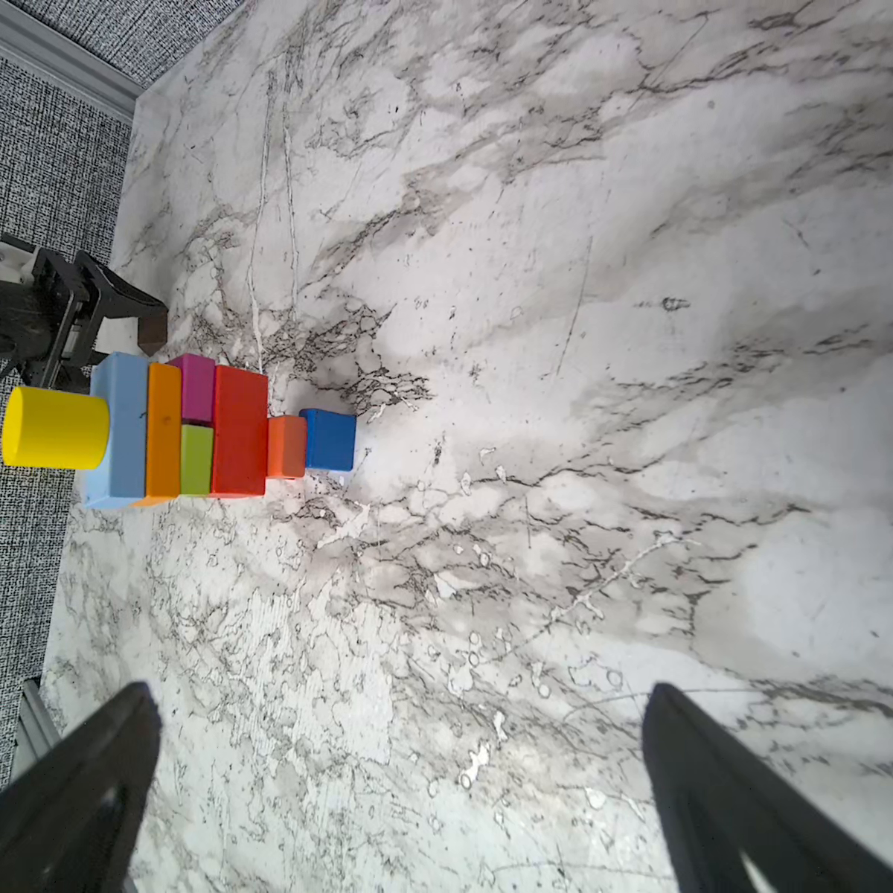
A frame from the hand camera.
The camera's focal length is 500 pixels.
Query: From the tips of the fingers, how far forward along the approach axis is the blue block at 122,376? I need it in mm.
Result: approx. 143 millimeters
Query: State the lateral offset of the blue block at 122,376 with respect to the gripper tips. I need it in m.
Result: left by 0.119 meters
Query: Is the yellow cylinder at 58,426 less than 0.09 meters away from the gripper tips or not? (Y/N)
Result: N
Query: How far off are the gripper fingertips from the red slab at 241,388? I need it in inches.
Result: approx. 7.6 inches
